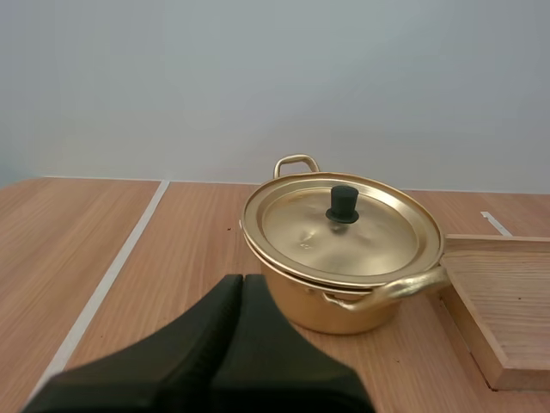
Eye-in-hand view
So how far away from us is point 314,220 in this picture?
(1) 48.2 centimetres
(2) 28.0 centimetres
2

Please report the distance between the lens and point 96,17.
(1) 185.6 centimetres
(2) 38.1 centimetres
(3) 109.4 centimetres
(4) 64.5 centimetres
2

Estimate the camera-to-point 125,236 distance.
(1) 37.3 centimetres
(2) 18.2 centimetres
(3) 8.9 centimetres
1

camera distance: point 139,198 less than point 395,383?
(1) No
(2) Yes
1

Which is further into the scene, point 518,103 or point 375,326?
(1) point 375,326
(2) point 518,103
2

